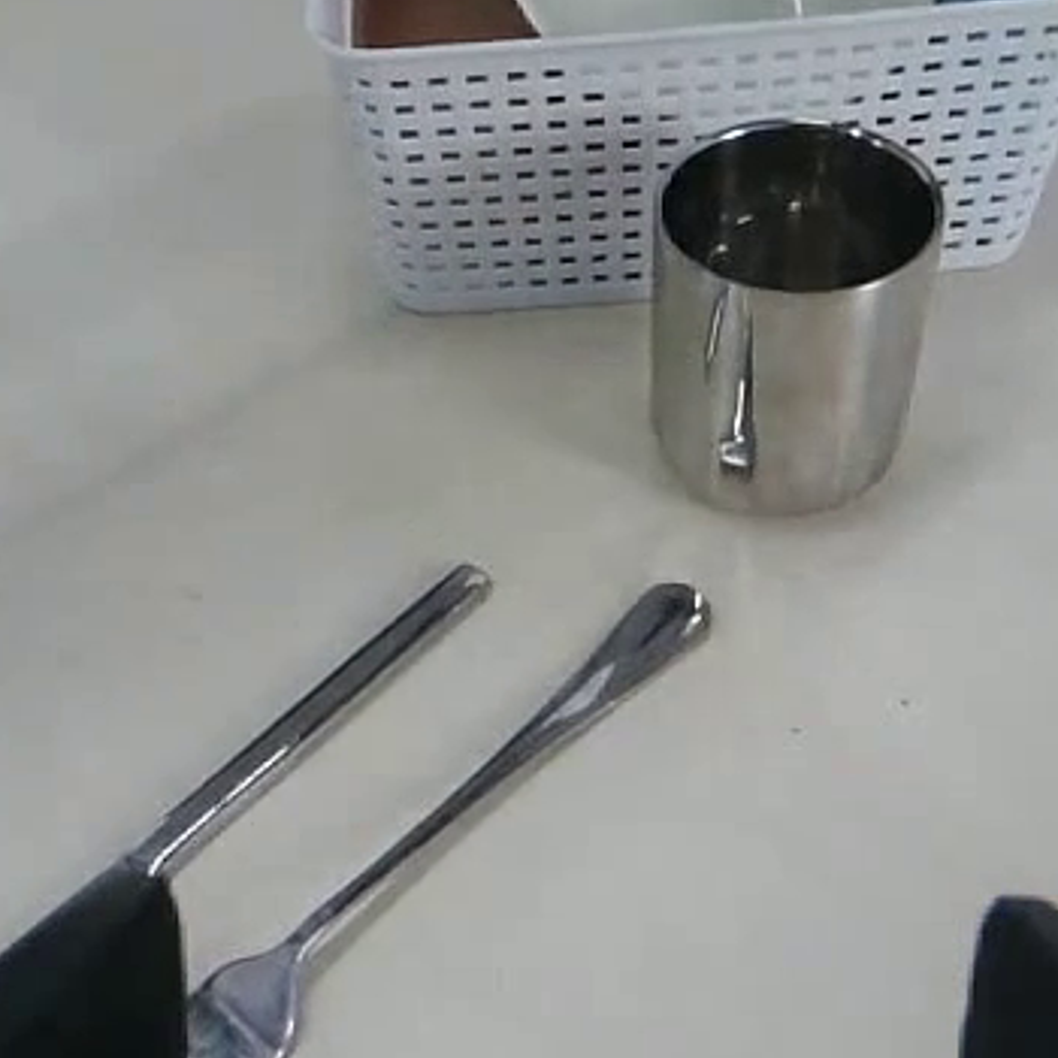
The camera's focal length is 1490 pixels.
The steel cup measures 65 mm across.
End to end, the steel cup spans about 97 mm.
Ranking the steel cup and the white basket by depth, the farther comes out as the white basket.
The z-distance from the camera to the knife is 362 mm.
